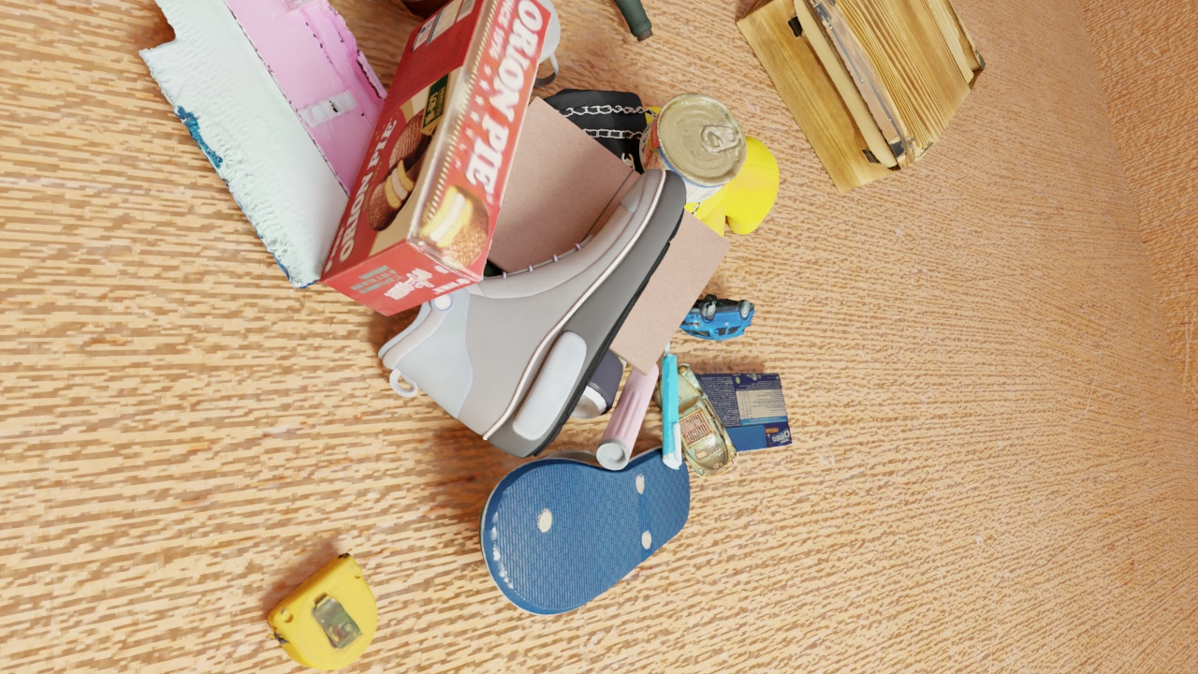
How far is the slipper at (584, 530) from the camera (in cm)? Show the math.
Opposite edges: (480, 517), (688, 517)
Physical span across the view ≈ 17.0 cm
Apparent span = 688 - 480 = 208 px
Focal length ≈ 860 px
Depth = focal length · physical span / apparent span = 860 · 17.0 / 208 = 70.3 cm
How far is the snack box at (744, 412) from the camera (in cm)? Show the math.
Opposite edges: (700, 383), (781, 383)
Physical span across the view ≈ 8.4 cm
Apparent span = 781 - 700 = 81 px
Depth = focal length · physical span / apparent span = 860 · 8.4 / 81 = 89.2 cm
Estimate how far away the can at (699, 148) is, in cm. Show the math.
Opposite edges: (655, 115), (734, 178)
Physical span across the view ≈ 8.7 cm
Apparent span = √((734 - 655)² + (178 - 115)²) = 101 px
Depth = focal length · physical span / apparent span = 860 · 8.7 / 101 = 74.1 cm
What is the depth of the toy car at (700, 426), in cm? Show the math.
Opposite edges: (662, 367), (718, 472)
Physical span across the view ≈ 11.2 cm
Apparent span = √((718 - 662)² + (472 - 367)²) = 119 px
Depth = focal length · physical span / apparent span = 860 · 11.2 / 119 = 80.9 cm
